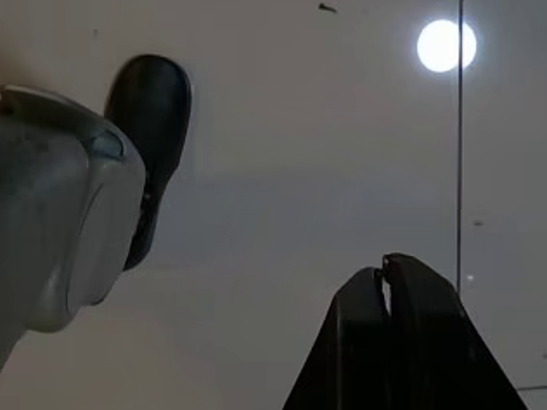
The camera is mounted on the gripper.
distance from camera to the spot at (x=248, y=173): 65.3 centimetres.
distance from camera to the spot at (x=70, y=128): 28.7 centimetres.
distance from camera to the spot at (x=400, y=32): 62.3 centimetres.
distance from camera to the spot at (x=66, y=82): 63.2 centimetres.
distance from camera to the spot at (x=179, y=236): 66.7 centimetres.
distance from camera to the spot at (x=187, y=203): 65.9 centimetres.
